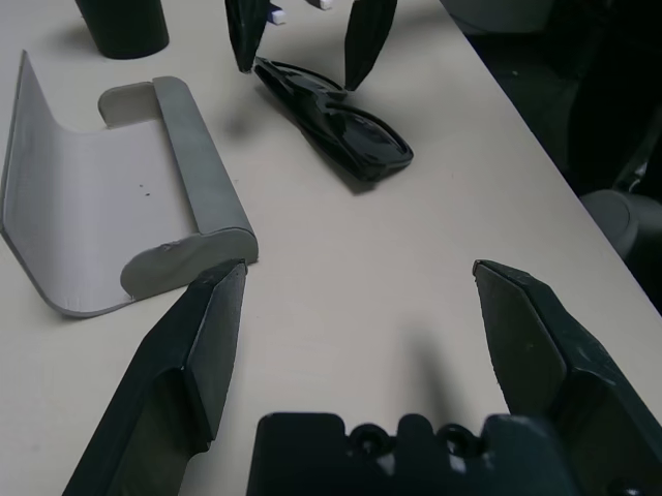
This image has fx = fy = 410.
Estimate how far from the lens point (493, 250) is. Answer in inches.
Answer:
7.4 in
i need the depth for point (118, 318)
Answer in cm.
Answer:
16.8 cm
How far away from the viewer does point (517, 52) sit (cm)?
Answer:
212.7 cm
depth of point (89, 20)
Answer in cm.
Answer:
32.4 cm
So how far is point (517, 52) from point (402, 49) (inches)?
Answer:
86.0 in
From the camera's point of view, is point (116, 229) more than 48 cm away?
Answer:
nope
